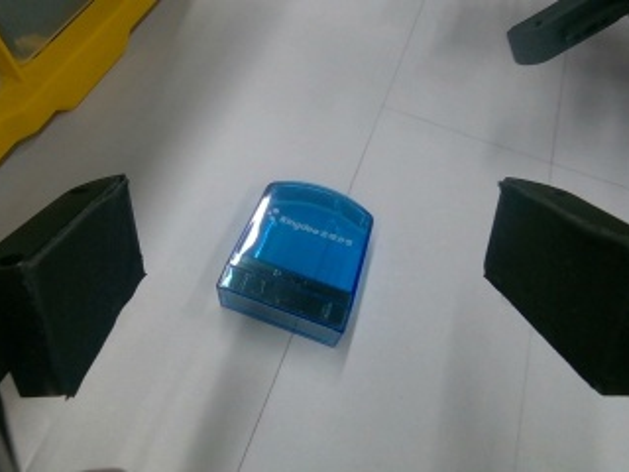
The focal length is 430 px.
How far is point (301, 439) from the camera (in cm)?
15.4
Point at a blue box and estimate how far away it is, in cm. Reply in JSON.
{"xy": [297, 262], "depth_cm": 16.4}
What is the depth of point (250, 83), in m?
0.235
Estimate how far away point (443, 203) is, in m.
0.206
